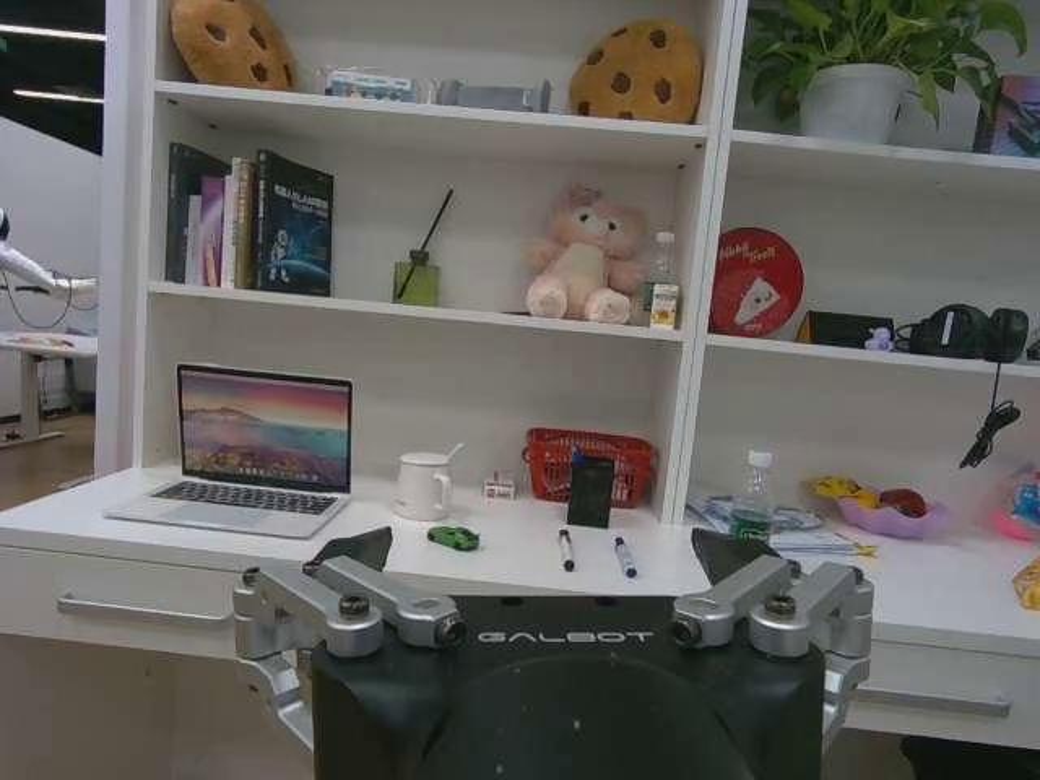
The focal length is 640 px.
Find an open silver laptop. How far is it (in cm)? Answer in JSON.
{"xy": [259, 447], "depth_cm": 107.9}
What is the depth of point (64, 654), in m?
1.006
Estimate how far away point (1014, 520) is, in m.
1.252
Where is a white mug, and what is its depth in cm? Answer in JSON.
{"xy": [423, 486], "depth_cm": 102.3}
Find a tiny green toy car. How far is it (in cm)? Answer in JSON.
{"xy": [454, 537], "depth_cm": 91.6}
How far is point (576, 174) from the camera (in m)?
1.311
